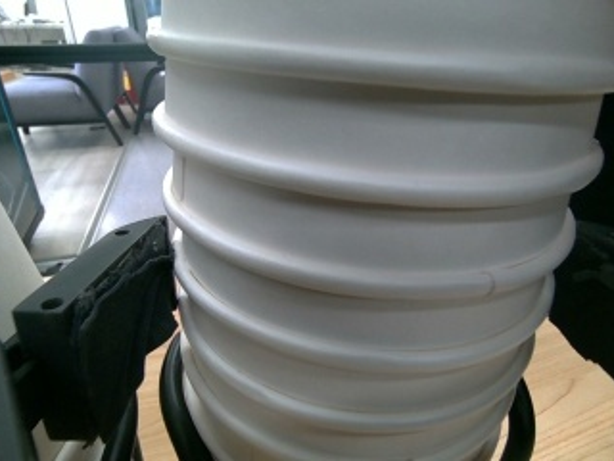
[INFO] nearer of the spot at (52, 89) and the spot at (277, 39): the spot at (277, 39)
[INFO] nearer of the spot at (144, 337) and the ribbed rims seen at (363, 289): the ribbed rims seen at (363, 289)
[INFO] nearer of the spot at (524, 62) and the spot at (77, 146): the spot at (524, 62)
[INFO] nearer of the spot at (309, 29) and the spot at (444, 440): the spot at (309, 29)
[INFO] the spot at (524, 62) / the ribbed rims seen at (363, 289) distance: 1.2 inches
